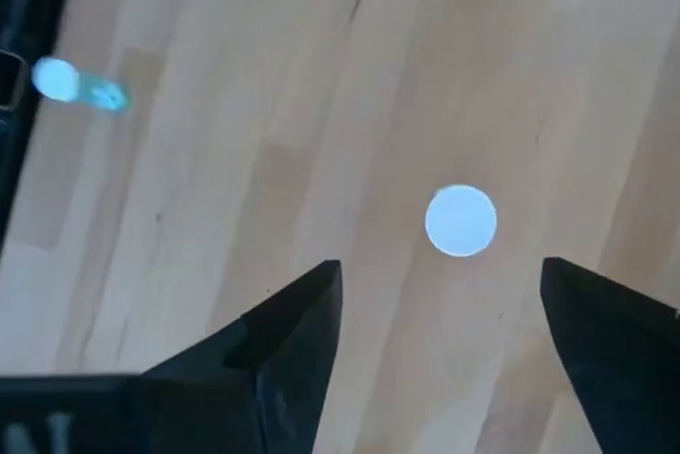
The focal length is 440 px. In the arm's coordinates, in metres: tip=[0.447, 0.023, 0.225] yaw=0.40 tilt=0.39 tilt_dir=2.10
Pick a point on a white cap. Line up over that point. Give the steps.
White cap: at (460, 220)
Going straight down, the gripper lands at: (425, 240)
Error right in the picture ≈ 0.021 m
Error up in the picture ≈ 0.016 m
Picture right, in the arm's axes = (cos(yaw), sin(yaw)) = (cos(0.40), sin(0.40)) = (0.921, 0.389)
Picture up, in the arm's axes = (-sin(yaw), cos(yaw)) = (-0.389, 0.921)
Move = error right * picture right + error up * picture up = 0.021 * (0.921, 0.389) + 0.016 * (-0.389, 0.921) = (0.013, 0.023) m
Goal = tip + move = (0.447, 0.023) + (0.013, 0.023) = (0.460, 0.046) m
Length of the move = sqrt(0.013^2 + 0.023^2) = 0.026 m
Lined up already (within 0.02 m)? 0.026 >= 0.02, so no
